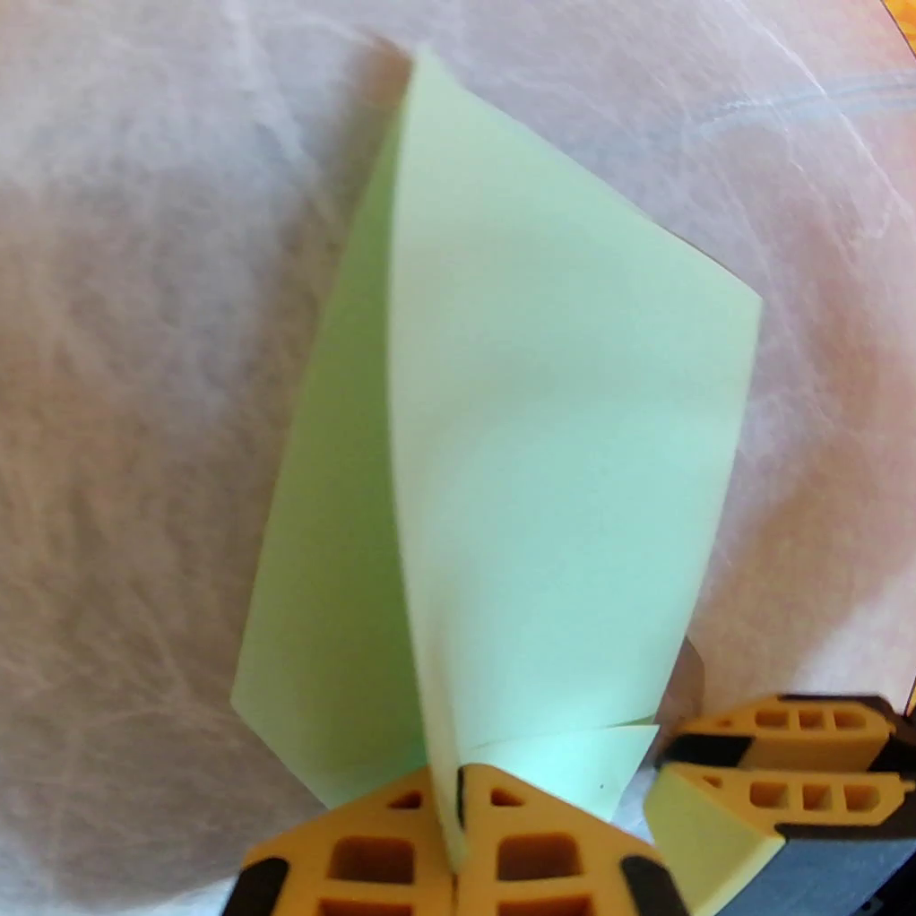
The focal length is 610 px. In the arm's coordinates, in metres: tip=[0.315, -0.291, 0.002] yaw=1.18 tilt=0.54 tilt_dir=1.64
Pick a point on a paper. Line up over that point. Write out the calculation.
Paper: pixel (548, 403)
Spot straight below the gripper: (402, 756)
Error right in the picture ≈ 0.028 m
Error up in the picture ≈ 0.056 m
Picture right, in the arm's axes = (cos(yaw), sin(yaw)) = (cos(1.18), sin(1.18)) = (0.381, 0.925)
Picture up, in the arm's axes = (-sin(yaw), cos(yaw)) = (-0.925, 0.381)
Move = error right * picture right + error up * picture up = 0.028 * (0.381, 0.925) + 0.056 * (-0.925, 0.381) = (-0.041, 0.047) m
New position = tip + move = (0.315, -0.291) + (-0.041, 0.047) = (0.274, -0.244) m
Length of the move = sqrt((-0.041)^2 + 0.047^2) = 0.062 m
Lined up to begin with (within 0.02 m)? 0.062 >= 0.02, so no
